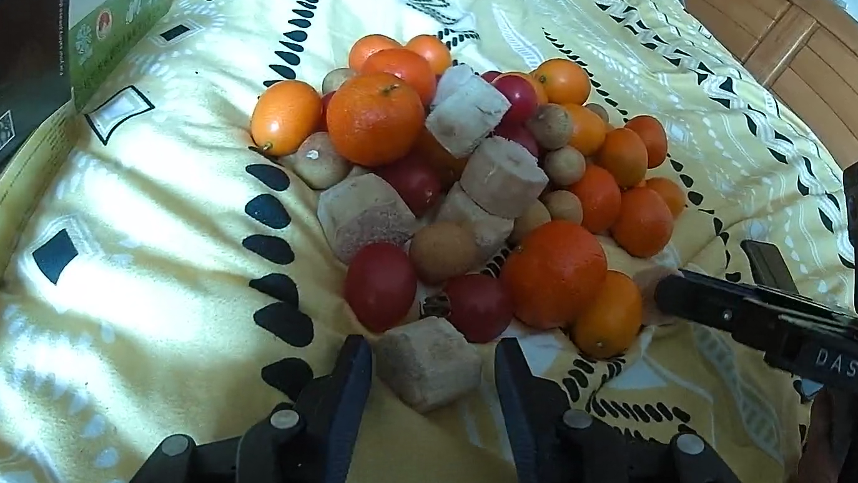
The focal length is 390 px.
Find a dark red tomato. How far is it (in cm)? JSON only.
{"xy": [381, 280], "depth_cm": 12.8}
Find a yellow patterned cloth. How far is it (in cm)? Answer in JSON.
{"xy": [148, 312], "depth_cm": 9.4}
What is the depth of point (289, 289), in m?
0.116
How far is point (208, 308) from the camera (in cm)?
10.2
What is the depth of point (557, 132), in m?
0.185
